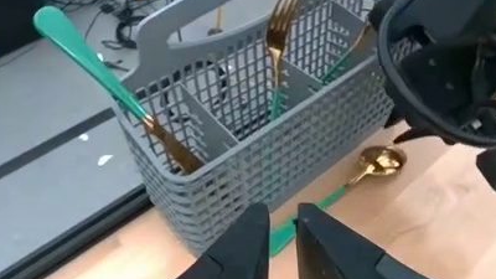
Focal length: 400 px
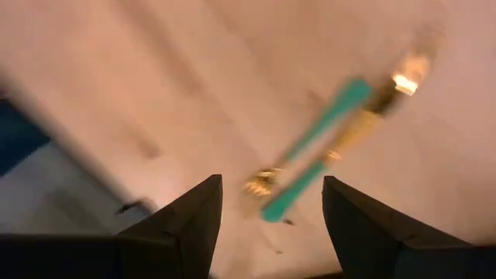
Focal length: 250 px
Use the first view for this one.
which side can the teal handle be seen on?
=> Left.
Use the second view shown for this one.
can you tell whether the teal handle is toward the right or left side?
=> Right.
